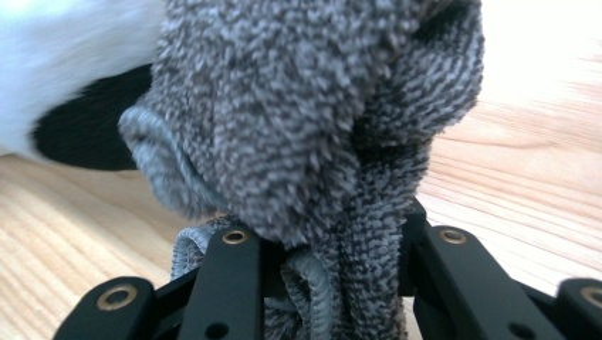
Of the spot at pixel (274,170) and the spot at pixel (446,153), the lower depth value goes to the spot at pixel (274,170).
For the spot at pixel (535,36) versus the grey cloth near (305,128), closer to the camera is the grey cloth near (305,128).
Measured from the camera, the spot at pixel (63,230) is 0.160 m away.
From the viewpoint of this photo, the spot at pixel (382,189) is 0.073 m away.
The 3D distance between the grey cloth near (305,128) and the spot at pixel (195,95) comes to 0.030 m.
The range from the camera to the spot at pixel (195,95) is 0.073 m.
